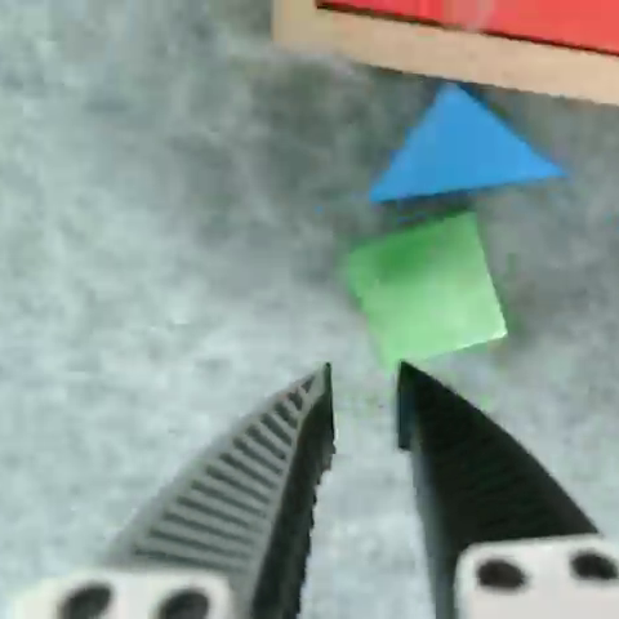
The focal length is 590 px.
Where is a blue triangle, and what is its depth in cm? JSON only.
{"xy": [462, 147], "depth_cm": 14.0}
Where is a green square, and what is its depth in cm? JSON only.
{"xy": [427, 292], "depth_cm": 15.1}
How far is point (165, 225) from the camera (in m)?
0.165
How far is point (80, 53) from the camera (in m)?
0.145
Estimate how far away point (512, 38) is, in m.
0.130
